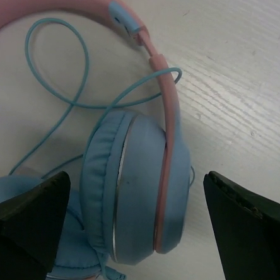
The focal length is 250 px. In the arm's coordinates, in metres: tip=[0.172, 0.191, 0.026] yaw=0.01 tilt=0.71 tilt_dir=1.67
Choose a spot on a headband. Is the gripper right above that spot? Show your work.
Headband: pixel (11, 3)
Spot straight below the gripper: (136, 177)
Error right in the picture ≈ -0.086 m
Error up in the picture ≈ 0.111 m
Picture right, in the arm's axes = (cos(yaw), sin(yaw)) = (cos(0.01), sin(0.01)) = (1.000, 0.010)
Picture up, in the arm's axes = (-sin(yaw), cos(yaw)) = (-0.010, 1.000)
Move = error right · picture right + error up · picture up = -0.086 · (1.000, 0.010) + 0.111 · (-0.010, 1.000) = (-0.087, 0.110) m
Target = tip + move = (0.172, 0.191) + (-0.087, 0.110) = (0.085, 0.301) m
Length of the move = √((-0.087)² + 0.110²) = 0.140 m
Lined up (within 0.02 m)? 0.140 ≥ 0.02, so no
